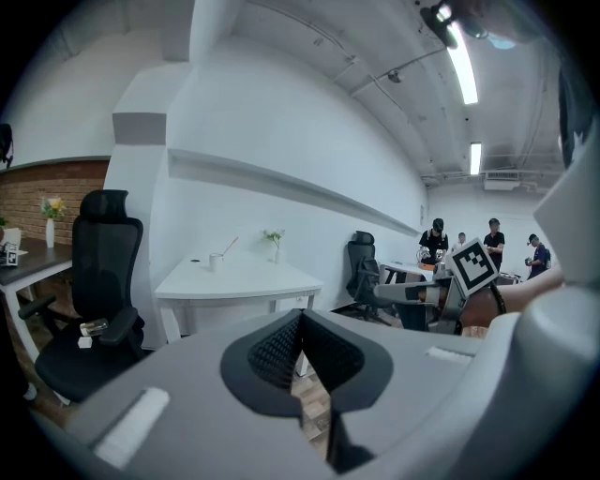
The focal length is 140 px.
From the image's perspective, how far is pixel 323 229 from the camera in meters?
1.496

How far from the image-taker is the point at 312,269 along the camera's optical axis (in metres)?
1.459

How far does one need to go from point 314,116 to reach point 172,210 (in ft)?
4.944

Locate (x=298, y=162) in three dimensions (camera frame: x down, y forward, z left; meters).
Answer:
(-0.643, 1.099, 0.017)

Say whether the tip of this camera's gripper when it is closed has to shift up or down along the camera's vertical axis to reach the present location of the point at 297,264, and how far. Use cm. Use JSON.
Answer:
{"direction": "down", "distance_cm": 19.6}

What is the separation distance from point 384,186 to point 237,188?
6.733 ft

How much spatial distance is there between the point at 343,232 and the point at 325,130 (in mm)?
1151

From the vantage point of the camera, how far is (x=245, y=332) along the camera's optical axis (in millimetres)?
70

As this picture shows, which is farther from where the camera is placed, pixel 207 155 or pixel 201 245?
pixel 201 245

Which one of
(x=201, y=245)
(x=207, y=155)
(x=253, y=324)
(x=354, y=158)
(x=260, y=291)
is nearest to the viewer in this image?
(x=253, y=324)

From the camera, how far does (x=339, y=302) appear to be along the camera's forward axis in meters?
1.750

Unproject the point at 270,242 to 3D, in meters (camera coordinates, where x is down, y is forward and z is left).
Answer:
(0.026, 1.194, 0.258)

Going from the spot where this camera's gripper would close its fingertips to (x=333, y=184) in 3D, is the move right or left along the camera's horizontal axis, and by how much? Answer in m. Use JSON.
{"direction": "right", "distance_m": 0.314}

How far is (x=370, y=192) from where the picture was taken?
1700 millimetres

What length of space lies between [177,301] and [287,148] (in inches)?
47.72

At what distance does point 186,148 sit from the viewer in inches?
25.84

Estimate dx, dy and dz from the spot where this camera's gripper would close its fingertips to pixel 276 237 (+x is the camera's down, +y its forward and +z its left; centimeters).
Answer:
(-6.6, 100.0, 20.2)

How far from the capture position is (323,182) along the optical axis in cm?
125.4

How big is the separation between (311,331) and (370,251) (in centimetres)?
192.4

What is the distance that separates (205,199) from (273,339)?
1117 millimetres

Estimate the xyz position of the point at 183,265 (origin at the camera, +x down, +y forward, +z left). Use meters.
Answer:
(0.158, 0.692, 0.696)

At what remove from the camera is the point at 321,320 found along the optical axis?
0.087 meters

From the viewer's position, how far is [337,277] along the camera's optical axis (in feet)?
5.521

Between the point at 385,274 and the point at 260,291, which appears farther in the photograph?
the point at 385,274

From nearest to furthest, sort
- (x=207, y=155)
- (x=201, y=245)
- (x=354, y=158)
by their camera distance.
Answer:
(x=207, y=155) → (x=201, y=245) → (x=354, y=158)

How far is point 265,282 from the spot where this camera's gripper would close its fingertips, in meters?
0.629

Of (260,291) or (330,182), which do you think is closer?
(260,291)
